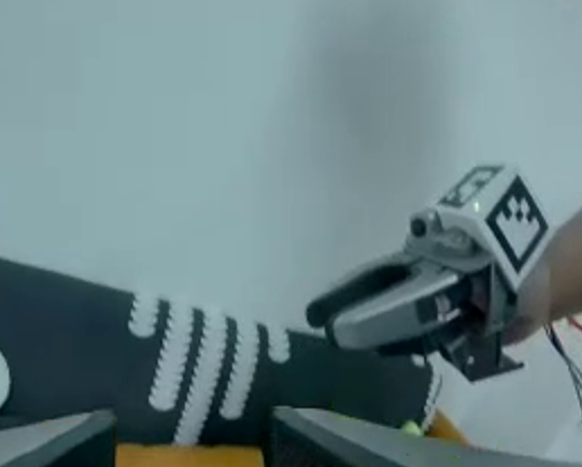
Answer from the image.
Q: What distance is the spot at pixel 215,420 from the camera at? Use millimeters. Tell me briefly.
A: The spot at pixel 215,420 sits 587 millimeters from the camera.
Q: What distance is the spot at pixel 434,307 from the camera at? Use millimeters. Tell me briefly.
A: The spot at pixel 434,307 sits 246 millimeters from the camera.
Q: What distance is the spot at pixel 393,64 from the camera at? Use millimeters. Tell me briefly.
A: The spot at pixel 393,64 sits 638 millimeters from the camera.
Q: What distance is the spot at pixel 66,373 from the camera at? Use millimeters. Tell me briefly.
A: The spot at pixel 66,373 sits 470 millimeters from the camera.
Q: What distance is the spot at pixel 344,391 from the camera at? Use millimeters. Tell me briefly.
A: The spot at pixel 344,391 sits 708 millimeters from the camera.
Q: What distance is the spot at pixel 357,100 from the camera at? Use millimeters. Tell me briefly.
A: The spot at pixel 357,100 sits 628 millimeters from the camera.
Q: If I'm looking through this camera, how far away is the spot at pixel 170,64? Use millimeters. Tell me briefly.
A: The distance between the lens and the spot at pixel 170,64 is 488 millimeters.
